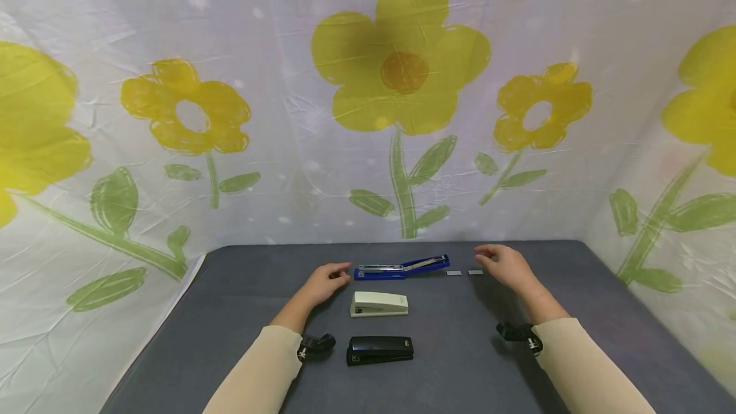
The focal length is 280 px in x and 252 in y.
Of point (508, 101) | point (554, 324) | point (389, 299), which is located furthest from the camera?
point (389, 299)

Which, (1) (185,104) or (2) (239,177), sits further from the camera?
(2) (239,177)

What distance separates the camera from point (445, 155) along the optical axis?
22.55 inches

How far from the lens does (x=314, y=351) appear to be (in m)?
0.472

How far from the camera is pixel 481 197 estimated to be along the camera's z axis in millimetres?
657

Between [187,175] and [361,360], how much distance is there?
51.3 cm

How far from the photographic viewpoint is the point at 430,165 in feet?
1.912

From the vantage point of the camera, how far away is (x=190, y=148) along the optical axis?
0.512 metres

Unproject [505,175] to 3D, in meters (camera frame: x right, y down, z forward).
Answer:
(0.293, -0.078, 0.617)

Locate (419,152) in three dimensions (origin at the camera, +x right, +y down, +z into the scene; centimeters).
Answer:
(9.0, -12.1, 55.3)

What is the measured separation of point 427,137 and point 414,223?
0.881 feet

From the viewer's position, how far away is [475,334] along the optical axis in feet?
1.774

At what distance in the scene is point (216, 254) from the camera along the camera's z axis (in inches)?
28.03

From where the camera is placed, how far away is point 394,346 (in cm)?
48.7

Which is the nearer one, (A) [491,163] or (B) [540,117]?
(B) [540,117]

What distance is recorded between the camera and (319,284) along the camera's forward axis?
0.549 m

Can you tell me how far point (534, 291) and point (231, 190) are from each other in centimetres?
62.3

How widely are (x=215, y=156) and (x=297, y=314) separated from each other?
1.193ft

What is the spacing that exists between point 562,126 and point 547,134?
0.029 metres

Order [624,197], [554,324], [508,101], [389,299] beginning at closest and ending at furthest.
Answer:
[554,324] → [508,101] → [389,299] → [624,197]

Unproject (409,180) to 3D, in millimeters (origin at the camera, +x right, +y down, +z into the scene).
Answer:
(77, -64, 600)

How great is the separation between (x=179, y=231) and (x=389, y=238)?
487 mm
